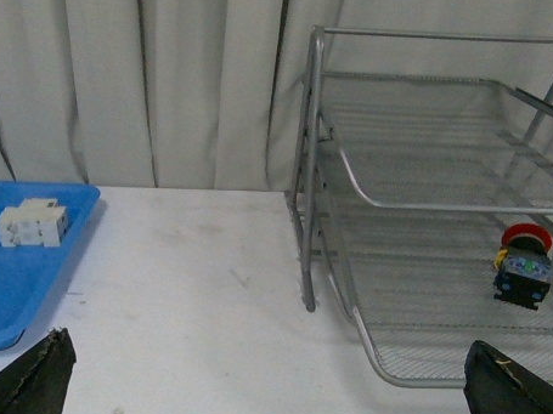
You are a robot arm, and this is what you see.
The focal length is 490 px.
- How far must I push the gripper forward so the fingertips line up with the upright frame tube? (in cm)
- approx. 40.5 centimetres
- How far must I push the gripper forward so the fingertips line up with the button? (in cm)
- approx. 24.5 centimetres
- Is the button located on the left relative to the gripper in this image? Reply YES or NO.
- NO
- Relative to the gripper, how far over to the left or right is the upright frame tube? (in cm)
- 9.0 centimetres to the right
